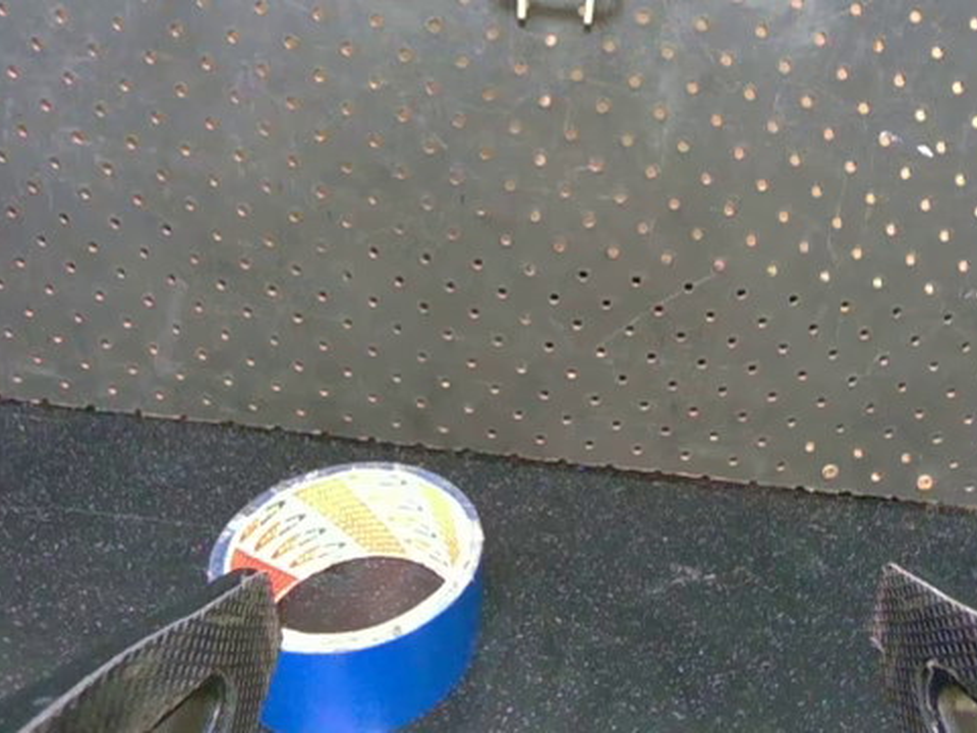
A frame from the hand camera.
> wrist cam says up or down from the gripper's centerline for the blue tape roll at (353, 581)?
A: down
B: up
A
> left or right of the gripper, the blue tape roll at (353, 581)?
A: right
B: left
B
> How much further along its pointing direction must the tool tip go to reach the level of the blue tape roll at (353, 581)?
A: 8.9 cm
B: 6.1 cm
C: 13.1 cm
C
